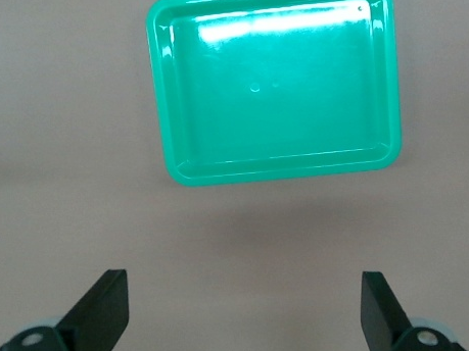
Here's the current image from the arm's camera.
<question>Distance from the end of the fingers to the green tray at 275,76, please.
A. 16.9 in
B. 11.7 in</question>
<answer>A.</answer>
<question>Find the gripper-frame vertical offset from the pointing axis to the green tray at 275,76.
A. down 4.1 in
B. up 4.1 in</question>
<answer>B.</answer>
